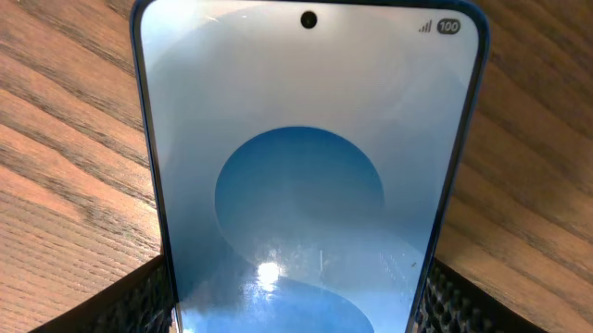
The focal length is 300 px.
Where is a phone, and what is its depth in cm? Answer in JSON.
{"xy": [308, 95], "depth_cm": 6.6}
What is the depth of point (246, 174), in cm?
7.4
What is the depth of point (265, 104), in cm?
6.7
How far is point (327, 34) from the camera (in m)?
0.061
